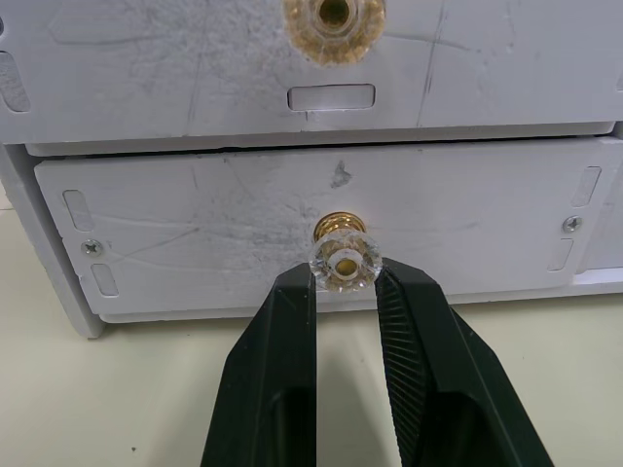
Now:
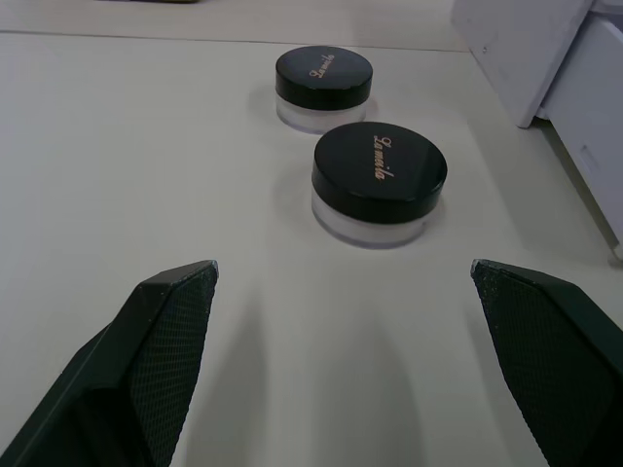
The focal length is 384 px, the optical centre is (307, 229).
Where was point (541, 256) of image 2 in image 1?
out of view
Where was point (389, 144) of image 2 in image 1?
out of view
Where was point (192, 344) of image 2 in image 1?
on the gripper
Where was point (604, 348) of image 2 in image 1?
on the gripper
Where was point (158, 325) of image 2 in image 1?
on the gripper
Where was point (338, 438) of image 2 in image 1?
out of view
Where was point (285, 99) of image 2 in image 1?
out of view
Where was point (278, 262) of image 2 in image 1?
out of view
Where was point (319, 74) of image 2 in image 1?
out of view
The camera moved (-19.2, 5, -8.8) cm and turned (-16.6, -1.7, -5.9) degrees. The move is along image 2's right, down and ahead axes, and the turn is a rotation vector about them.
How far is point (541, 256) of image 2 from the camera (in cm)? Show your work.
Match in image 1: out of view, so can't triangulate
Estimated depth ≈ 15.0 cm
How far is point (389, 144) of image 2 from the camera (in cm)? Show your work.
Match in image 1: out of view, so can't triangulate
Estimated depth ≈ 15.7 cm
